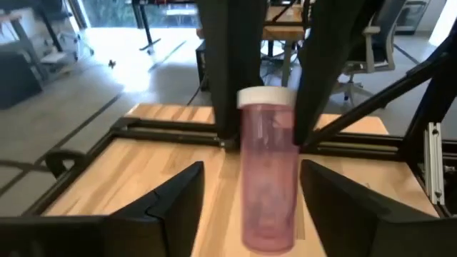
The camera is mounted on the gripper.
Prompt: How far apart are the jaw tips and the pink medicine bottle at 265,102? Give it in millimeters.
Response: Approx. 40mm

